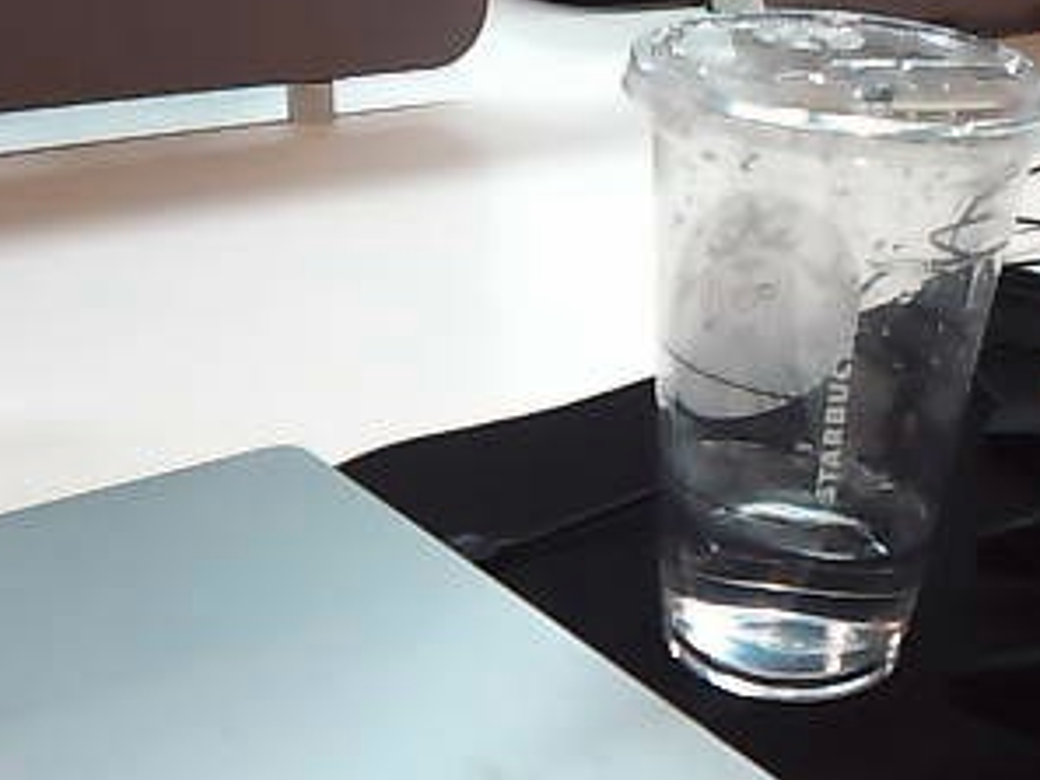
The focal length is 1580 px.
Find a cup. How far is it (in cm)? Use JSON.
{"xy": [842, 159], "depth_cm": 30.4}
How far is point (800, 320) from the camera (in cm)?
32.7
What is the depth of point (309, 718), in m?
0.343
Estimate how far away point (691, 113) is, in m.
0.311
